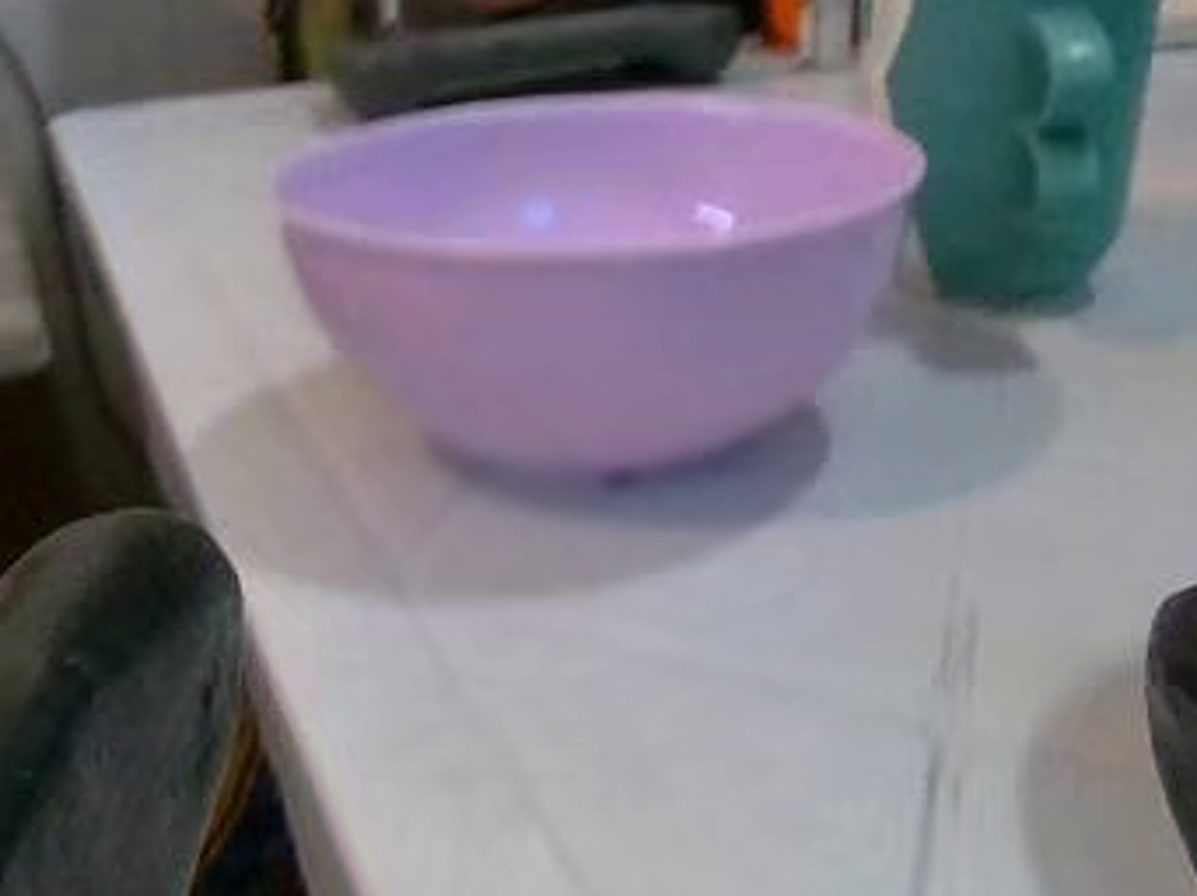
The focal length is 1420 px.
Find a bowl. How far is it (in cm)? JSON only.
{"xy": [593, 274], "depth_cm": 24.7}
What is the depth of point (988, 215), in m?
0.366
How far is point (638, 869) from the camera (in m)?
0.203
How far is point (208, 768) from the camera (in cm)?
9.5
